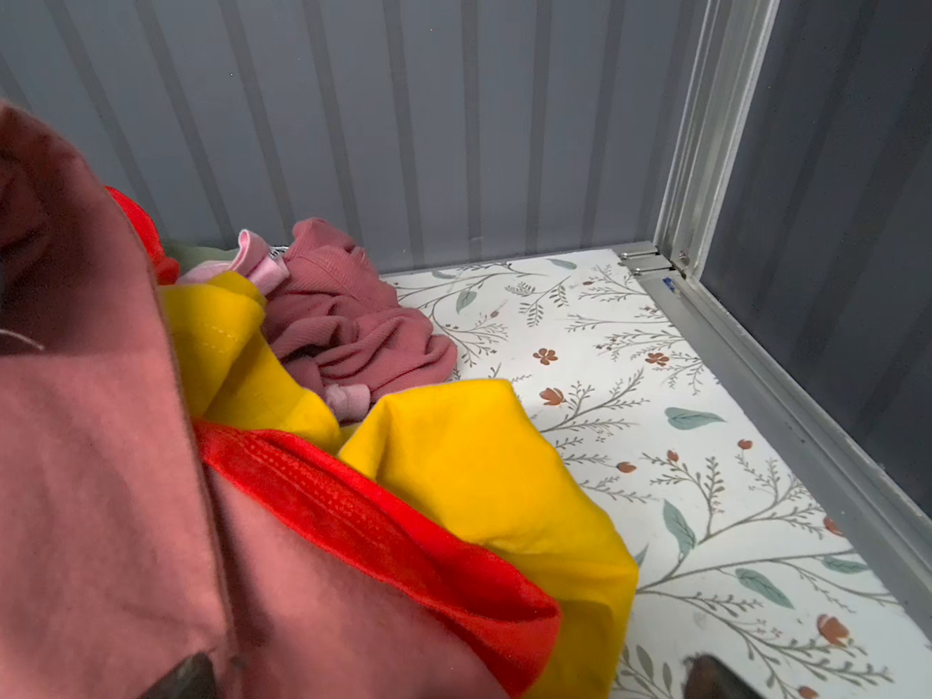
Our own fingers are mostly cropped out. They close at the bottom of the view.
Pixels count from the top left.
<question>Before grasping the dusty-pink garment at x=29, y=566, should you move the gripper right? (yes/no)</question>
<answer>No.</answer>
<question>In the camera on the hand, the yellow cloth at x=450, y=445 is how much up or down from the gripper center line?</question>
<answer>0.4 inches up.</answer>
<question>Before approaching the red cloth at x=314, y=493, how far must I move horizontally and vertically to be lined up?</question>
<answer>1.4 inches left / 0.5 inches up.</answer>
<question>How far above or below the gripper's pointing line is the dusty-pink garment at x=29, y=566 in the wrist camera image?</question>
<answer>0.8 inches up.</answer>
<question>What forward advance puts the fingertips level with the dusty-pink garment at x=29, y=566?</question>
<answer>~0.3 inches.</answer>
